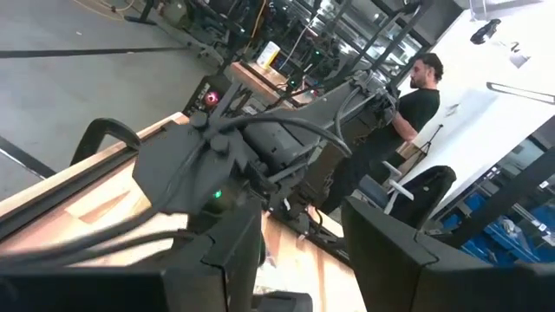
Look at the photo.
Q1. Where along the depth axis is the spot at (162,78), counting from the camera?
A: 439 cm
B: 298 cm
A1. B: 298 cm

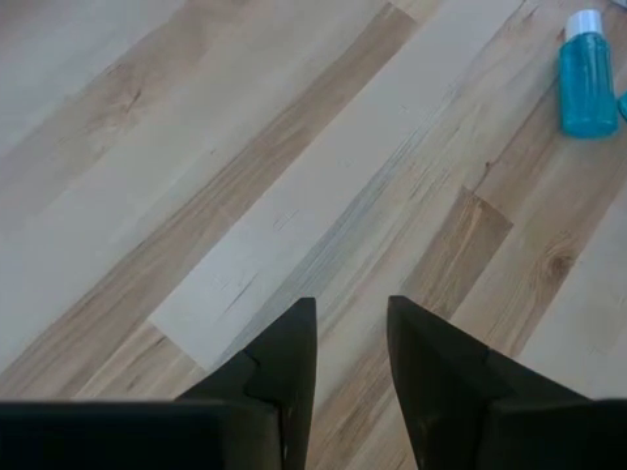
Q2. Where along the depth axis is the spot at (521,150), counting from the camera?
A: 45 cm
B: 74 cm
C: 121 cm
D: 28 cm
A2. D: 28 cm

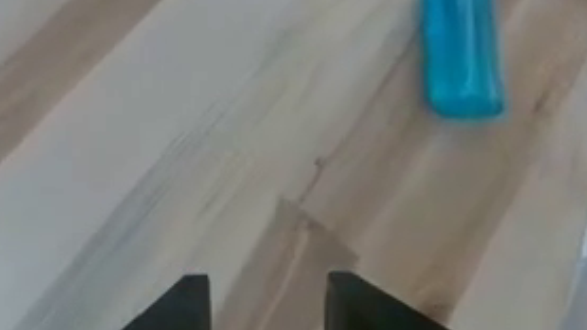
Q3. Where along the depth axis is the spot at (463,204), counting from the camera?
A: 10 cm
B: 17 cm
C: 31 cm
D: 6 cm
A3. C: 31 cm

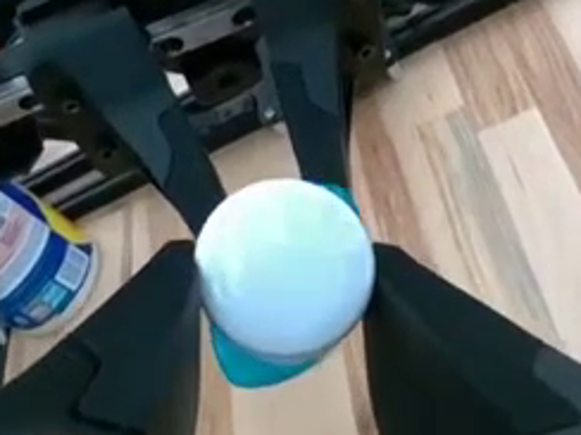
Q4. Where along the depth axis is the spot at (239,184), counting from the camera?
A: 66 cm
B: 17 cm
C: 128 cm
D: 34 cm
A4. A: 66 cm

